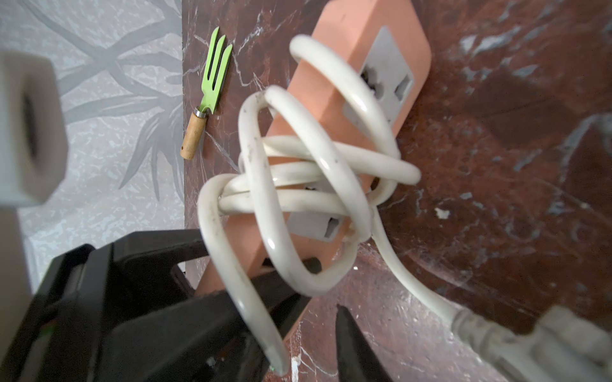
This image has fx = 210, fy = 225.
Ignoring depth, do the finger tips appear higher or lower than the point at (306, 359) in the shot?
Higher
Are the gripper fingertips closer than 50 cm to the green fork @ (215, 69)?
Yes
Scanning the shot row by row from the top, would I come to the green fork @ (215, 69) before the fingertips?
Yes
